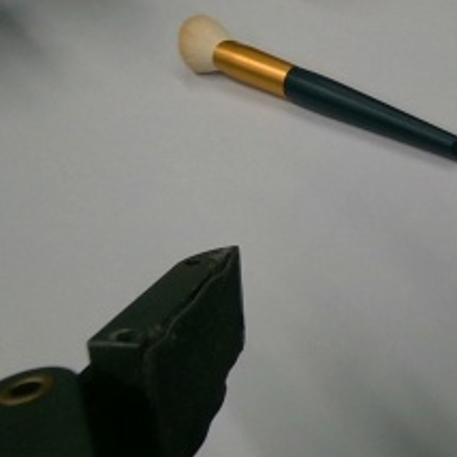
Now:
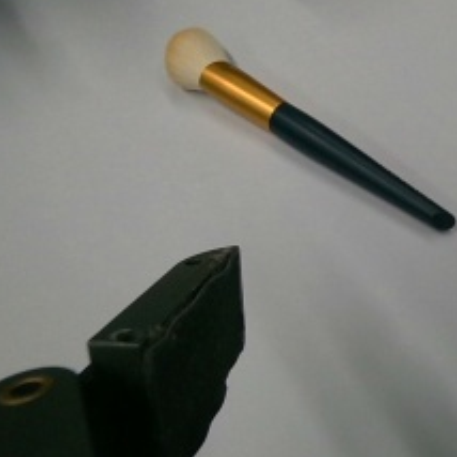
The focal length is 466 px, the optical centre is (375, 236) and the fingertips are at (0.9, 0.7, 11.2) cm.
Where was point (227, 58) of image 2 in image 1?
[235, 39]
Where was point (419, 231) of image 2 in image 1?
[437, 164]
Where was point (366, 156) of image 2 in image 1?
[379, 102]
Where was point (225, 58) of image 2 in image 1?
[233, 38]
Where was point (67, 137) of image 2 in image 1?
[81, 122]
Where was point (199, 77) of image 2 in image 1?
[212, 55]
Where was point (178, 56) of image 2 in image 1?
[190, 37]
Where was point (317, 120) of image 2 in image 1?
[329, 77]
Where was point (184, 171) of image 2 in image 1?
[202, 139]
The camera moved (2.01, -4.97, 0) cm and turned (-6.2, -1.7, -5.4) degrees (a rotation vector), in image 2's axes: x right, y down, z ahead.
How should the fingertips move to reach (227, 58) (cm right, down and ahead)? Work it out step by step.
Same point in image 1: (235, 39)
Lens distortion: small
Without the rotation = (235, 39) rotated by (6.2, 1.7, 5.4) degrees = (265, -34)
Parallax in y = -34 - 58 = -92 px
Pixels from centre = -34 - 236 = -270 px
Depth = (focal length * move down - pixels from centre * move ahead) / parallax = (466 * (-4.97) - (-270) * 0) / (-92) = (-2316.02 - 0) / (-92) = -2316.02 / (-92) = 25.2 cm
Right of the camera = (x - centre x) * depth / focal length = (227 - 375) * 25.2 / 466 = -8.0 cm
Down from the camera = (y - centre y) * depth / focal length = (58 - 236) * 25.2 / 466 = -9.6 cm
Offset = (right, down, depth) - fingertips = (-8.0, -9.6, 25.2) - (0.9, 0.7, 11.2) = (-8.9, -10.3, 14.0) cm
Is that point where the fingertips would close? no
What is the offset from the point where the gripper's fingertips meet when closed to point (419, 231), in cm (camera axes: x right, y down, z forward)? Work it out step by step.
Same point in image 1: (437, 164)
Lens distortion: small
Without the rotation = (437, 164) rotated by (6.2, 1.7, 5.4) degrees = (462, 118)
Parallax in y = 118 - 231 = -113 px
Pixels from centre = 118 - 236 = -118 px
Depth = (focal length * move down - pixels from centre * move ahead) / parallax = (466 * (-4.97) - (-118) * 0) / (-113) = (-2316.02 - 0) / (-113) = -2316.02 / (-113) = 20.5 cm
Right of the camera = (x - centre x) * depth / focal length = (419 - 375) * 20.5 / 466 = 1.9 cm
Down from the camera = (y - centre y) * depth / focal length = (231 - 236) * 20.5 / 466 = -0.2 cm
Offset = (right, down, depth) - fingertips = (1.9, -0.2, 20.5) - (0.9, 0.7, 11.2) = (1.0, -0.9, 9.3) cm
Is that point where the fingertips would close? no
